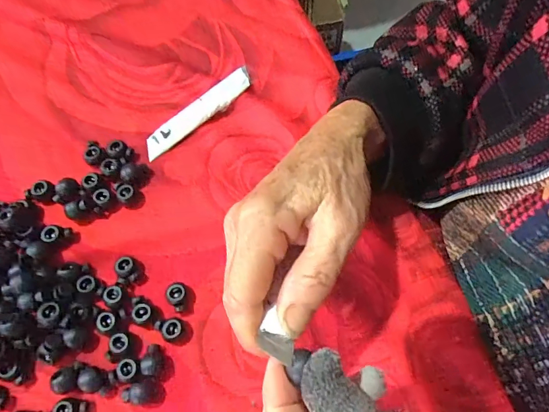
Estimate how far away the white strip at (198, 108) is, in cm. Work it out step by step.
Endpoints: (147, 151), (249, 75)
Actual size ≈ 9.9 cm
Apparent size = √((249 - 147)² + (151 - 75)²) = 127 px
Focal length ≈ 400 px
Depth = focal length × actual size / apparent size = 400 × 9.9 / 127 = 31.2 cm
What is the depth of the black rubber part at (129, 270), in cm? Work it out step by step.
Endpoints: (114, 270), (144, 270)
Actual size ≈ 2.0 cm
Apparent size = 144 - 114 = 30 px
Depth = focal length × actual size / apparent size = 400 × 2.0 / 30 = 26.7 cm
